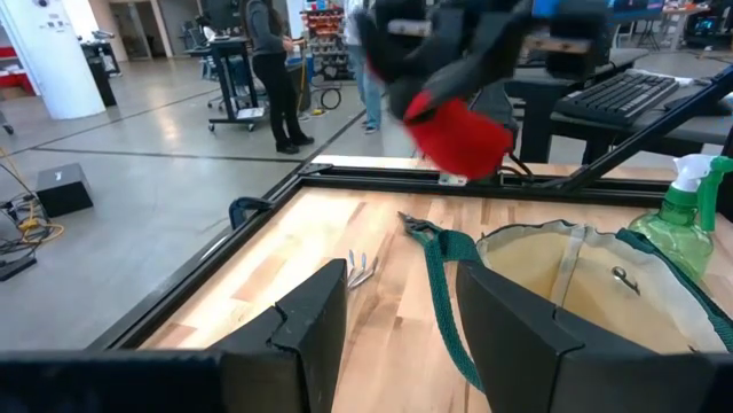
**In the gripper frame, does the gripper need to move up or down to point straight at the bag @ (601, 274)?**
Down.

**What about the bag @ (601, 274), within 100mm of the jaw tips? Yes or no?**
No.

